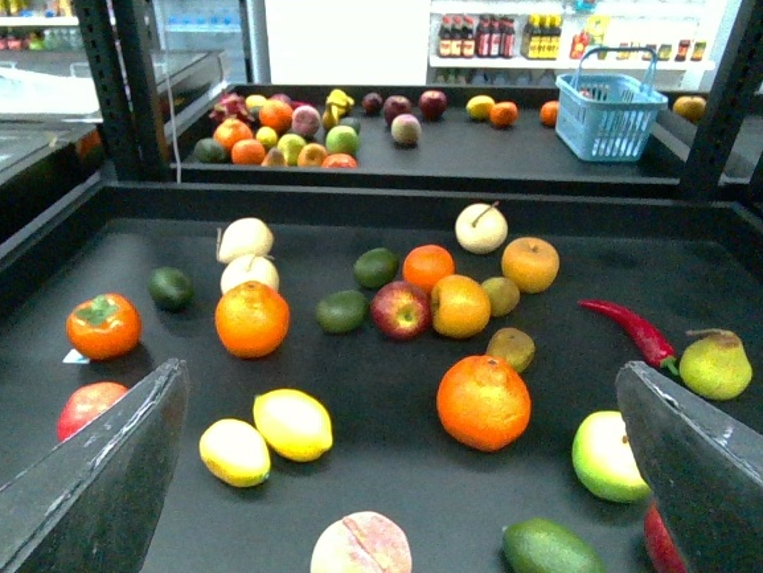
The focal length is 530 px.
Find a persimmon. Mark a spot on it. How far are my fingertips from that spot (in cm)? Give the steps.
Where the fingertips would meet: at (397, 380), depth ≈ 10.0 cm
Persimmon: at (102, 324), depth ≈ 67.7 cm
Forward = object depth - fingertip depth = 67.7 - 10.0 = 57.7 cm
Right of the fingertips ≈ -33.5 cm
Down from the fingertips ≈ 5.9 cm
Straight-line distance = √(forward² + right² + down²) = √(57.7² + (-33.5)² + 5.9²) = 67.0 cm
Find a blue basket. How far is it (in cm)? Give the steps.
Position in the image: (608, 117)
Opposite edges: (560, 105), (667, 105)
Apparent span = 667 - 560 = 107 px
Real span ≈ 27.1 cm
Depth = focal length · real span / apparent span = 530 · 27.1 / 107 = 134.2 cm
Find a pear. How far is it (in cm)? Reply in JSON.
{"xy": [717, 364], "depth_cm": 62.8}
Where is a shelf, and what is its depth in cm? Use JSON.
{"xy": [369, 375], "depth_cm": 70.3}
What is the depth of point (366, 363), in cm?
72.3
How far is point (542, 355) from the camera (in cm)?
73.3
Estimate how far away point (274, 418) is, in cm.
58.2
